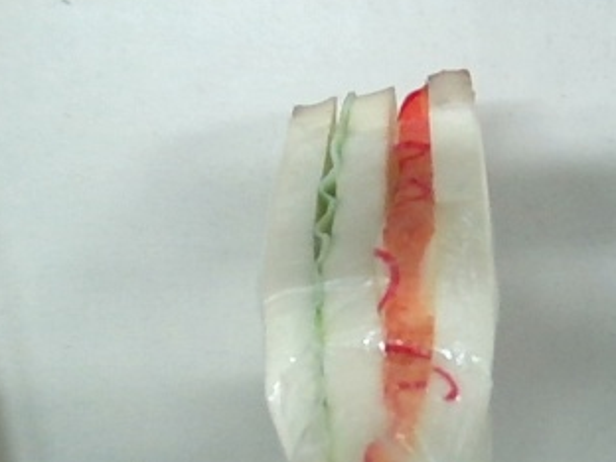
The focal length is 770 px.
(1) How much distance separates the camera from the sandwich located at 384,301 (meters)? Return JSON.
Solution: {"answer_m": 0.138}
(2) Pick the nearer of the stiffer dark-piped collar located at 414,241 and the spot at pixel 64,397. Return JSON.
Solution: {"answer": null}
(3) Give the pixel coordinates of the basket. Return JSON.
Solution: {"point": null}
